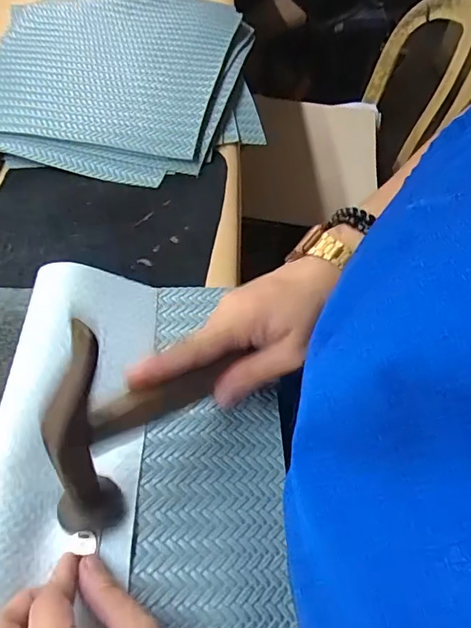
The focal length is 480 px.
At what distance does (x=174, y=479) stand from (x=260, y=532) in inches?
2.50

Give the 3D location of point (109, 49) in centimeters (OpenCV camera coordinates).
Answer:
(-17.0, -35.4, 62.3)

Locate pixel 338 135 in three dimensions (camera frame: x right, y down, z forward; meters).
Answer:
(0.220, -0.383, 1.028)

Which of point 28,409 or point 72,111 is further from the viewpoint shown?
point 72,111

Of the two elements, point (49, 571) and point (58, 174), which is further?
point (58, 174)

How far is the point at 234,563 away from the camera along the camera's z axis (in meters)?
0.287

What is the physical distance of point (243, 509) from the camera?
1.007ft

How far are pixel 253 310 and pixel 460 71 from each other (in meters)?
0.785

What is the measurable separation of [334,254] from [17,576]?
0.893 feet

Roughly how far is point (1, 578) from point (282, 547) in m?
0.163

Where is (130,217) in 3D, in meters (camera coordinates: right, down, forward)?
(-0.108, -0.099, 0.480)

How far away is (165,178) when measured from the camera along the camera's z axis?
518 mm

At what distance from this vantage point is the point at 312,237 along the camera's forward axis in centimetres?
33.5

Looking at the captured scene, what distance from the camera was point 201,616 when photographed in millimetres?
268

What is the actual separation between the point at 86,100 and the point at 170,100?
0.100m

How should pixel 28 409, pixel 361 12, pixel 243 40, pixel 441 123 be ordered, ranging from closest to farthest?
1. pixel 28 409
2. pixel 243 40
3. pixel 441 123
4. pixel 361 12

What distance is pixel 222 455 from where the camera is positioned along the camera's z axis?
1.064 feet

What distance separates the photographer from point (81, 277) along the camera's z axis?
0.363 m

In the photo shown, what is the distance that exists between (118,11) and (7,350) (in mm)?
580

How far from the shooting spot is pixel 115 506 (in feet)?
0.963

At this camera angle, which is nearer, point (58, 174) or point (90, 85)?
point (58, 174)

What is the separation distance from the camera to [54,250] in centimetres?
44.8

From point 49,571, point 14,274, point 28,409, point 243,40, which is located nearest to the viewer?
point 49,571
